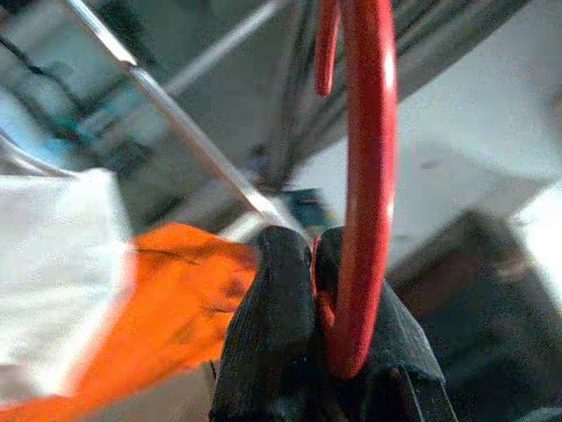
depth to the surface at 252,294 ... 0.071 m
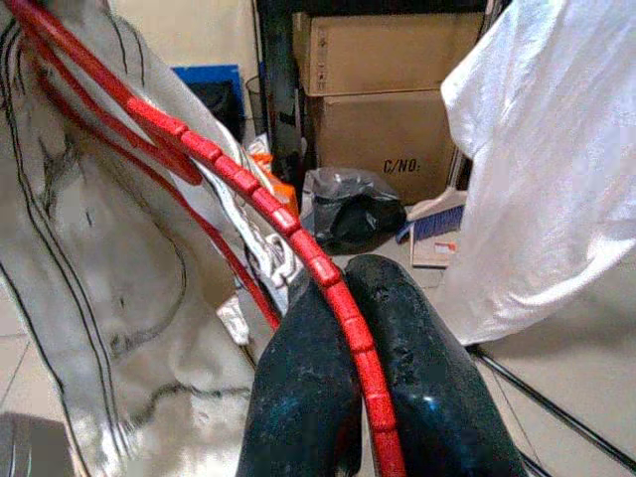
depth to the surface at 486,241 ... 0.592 m
